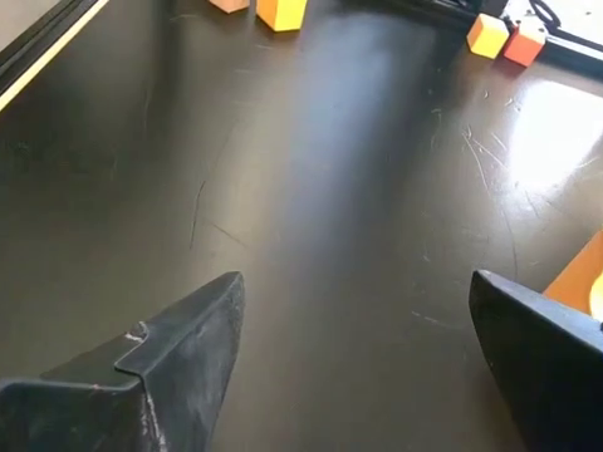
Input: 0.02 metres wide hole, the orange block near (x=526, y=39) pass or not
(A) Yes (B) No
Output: B
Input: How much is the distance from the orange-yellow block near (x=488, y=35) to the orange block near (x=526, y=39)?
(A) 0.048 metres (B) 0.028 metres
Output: A
